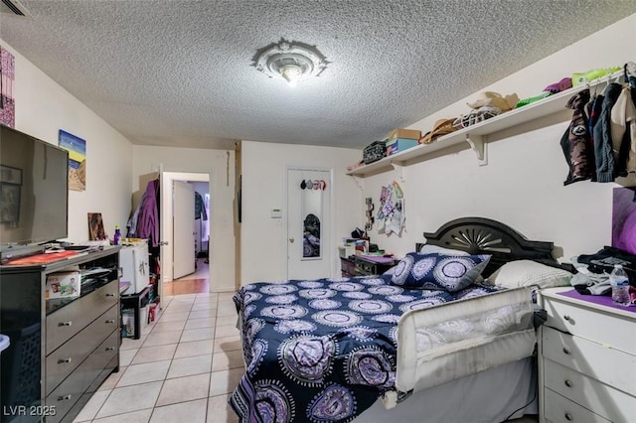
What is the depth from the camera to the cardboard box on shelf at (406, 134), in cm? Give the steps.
Opposite edges: (388, 134), (421, 134)
True size parallel to the image plane ≈ 38.3 cm
Size in the image = 421 − 388 = 33 px
Focal length ≈ 280 px
Distance = focal length × true size / size in the image = 280 × 38.3 / 33 = 325.0 cm
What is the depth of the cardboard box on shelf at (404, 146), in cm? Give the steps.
Opposite edges: (386, 151), (417, 140)
True size parallel to the image plane ≈ 37.4 cm
Size in the image = √((417 − 386)² + (151 − 140)²) = 33 px
Distance = focal length × true size / size in the image = 280 × 37.4 / 33 = 317.3 cm
